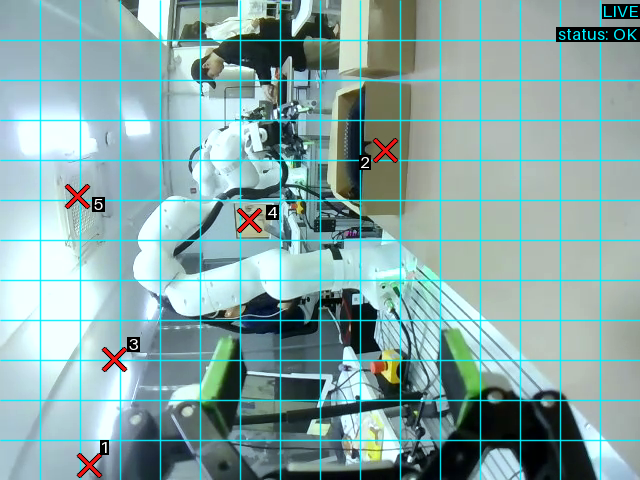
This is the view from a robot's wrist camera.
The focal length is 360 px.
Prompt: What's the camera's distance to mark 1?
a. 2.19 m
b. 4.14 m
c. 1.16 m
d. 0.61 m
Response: a. 2.19 m

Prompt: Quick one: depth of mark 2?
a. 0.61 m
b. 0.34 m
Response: a. 0.61 m

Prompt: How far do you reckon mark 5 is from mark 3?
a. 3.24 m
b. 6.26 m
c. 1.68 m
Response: c. 1.68 m

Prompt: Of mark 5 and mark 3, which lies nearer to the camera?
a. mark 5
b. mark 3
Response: a. mark 5

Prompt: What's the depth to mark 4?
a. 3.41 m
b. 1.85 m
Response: a. 3.41 m

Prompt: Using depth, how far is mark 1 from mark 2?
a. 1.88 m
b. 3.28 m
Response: b. 3.28 m

